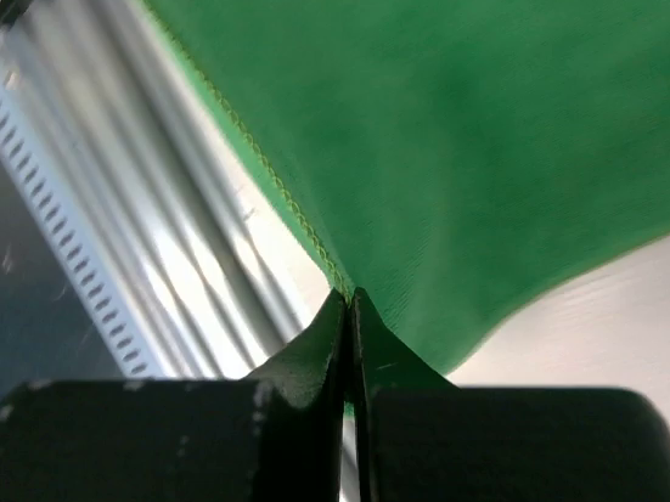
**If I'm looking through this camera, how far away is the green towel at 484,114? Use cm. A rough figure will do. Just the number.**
23

